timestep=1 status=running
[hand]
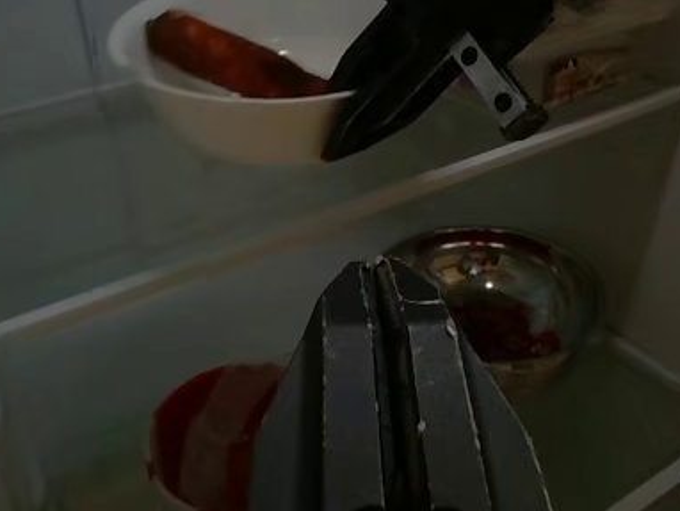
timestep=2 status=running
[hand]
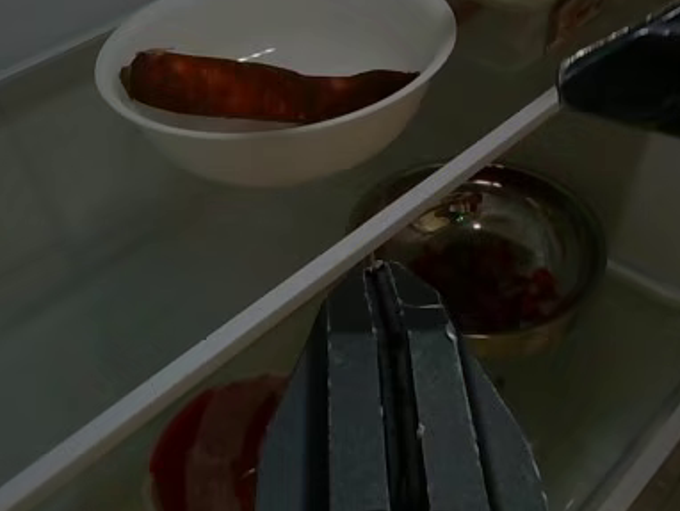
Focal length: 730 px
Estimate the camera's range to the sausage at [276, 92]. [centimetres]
roughly 28.6 cm

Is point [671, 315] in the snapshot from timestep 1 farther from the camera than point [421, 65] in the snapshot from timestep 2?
yes

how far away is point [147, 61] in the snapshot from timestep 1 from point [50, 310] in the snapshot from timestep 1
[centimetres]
roughly 11.1 cm

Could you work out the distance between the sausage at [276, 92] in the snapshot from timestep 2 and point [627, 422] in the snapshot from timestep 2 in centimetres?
roughly 29.5 cm

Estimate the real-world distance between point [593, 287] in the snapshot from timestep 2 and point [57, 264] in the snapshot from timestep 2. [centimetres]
roughly 32.7 cm

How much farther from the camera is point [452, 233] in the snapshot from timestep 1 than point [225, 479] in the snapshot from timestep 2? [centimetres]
13.2 cm

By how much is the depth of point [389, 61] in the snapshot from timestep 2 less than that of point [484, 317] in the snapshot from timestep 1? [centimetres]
20.5 cm

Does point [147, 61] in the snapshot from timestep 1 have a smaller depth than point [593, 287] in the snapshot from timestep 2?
yes

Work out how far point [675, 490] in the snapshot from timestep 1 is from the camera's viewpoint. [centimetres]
roughly 43.7 cm

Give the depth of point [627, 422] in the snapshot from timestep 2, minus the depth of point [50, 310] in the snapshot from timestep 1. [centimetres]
16.4 cm

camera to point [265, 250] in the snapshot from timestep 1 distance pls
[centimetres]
roughly 28.8 cm

